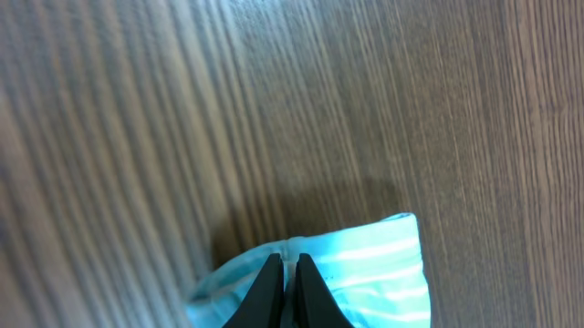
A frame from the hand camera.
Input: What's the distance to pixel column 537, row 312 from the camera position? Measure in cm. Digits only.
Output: 16.5
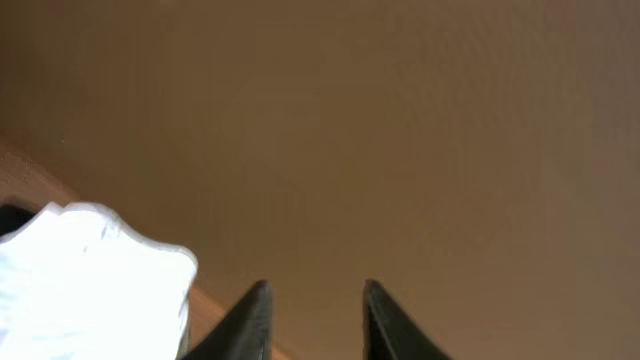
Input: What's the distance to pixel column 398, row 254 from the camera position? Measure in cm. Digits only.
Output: 32.6
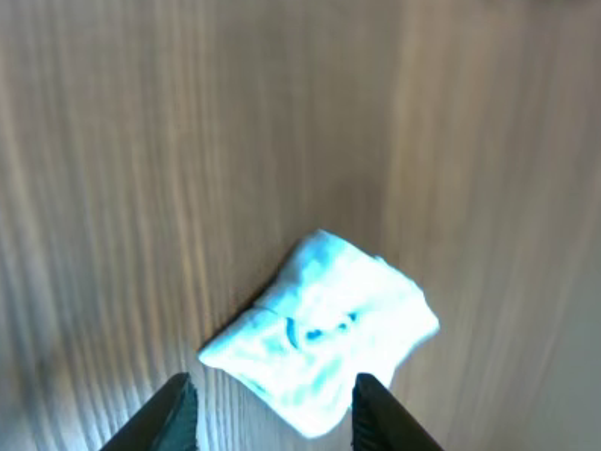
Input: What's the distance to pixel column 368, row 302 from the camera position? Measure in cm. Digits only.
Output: 31.2
